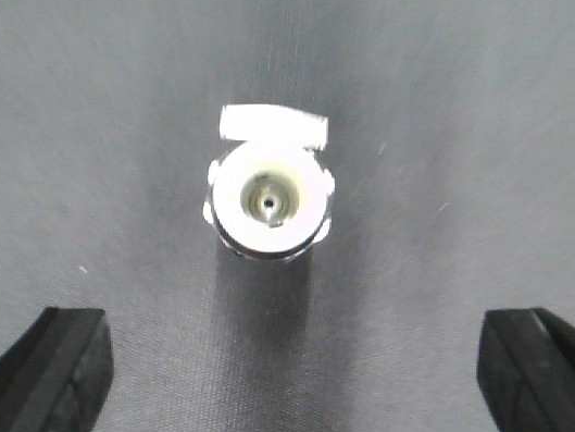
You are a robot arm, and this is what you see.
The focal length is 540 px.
<question>what is distance between point (105, 393) and point (457, 196)
I need it in cm. Just the number.</question>
<answer>22.9</answer>
<question>What's the depth to point (42, 146) in cm? Just the number.</question>
<answer>29.0</answer>
<question>Is point (105, 393) or is point (457, 196) the farther one from the camera?</question>
<answer>point (457, 196)</answer>
<question>At what distance from the camera does point (333, 81) appear in cm? Just the number.</question>
<answer>30.2</answer>
<question>camera to point (344, 25) distance pls
I need it in cm. Just the number.</question>
<answer>30.5</answer>
